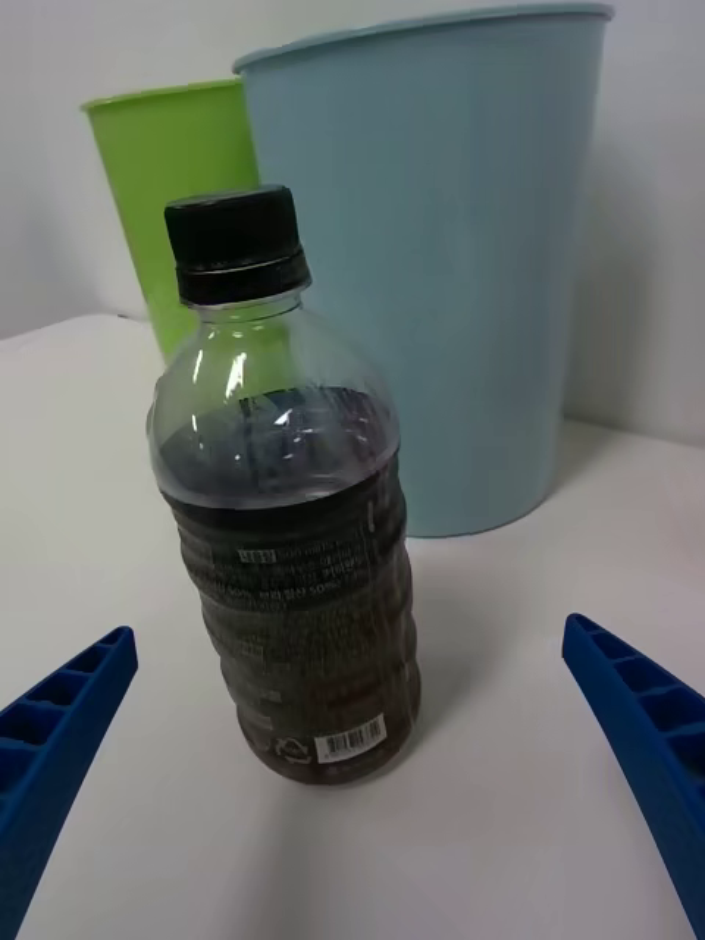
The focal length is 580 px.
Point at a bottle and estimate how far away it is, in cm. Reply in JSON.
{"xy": [279, 475], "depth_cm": 13.5}
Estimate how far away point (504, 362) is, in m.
0.261
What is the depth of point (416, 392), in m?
0.262
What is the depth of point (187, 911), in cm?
16.9
